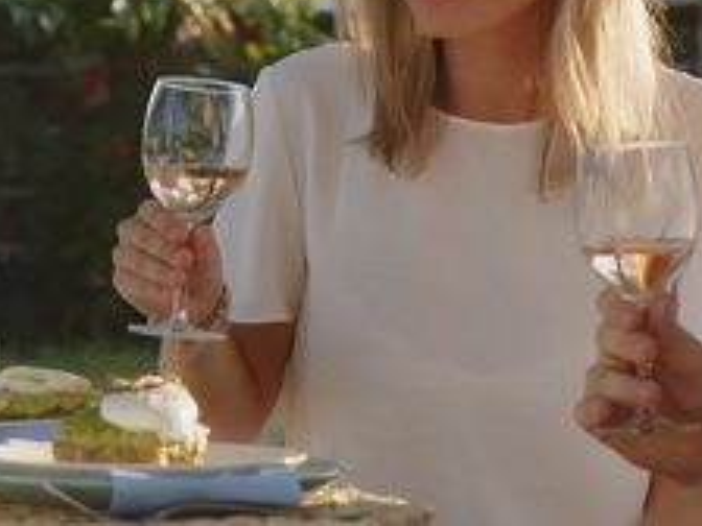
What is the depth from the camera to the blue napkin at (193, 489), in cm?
309.0
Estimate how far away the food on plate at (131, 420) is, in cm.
317.2
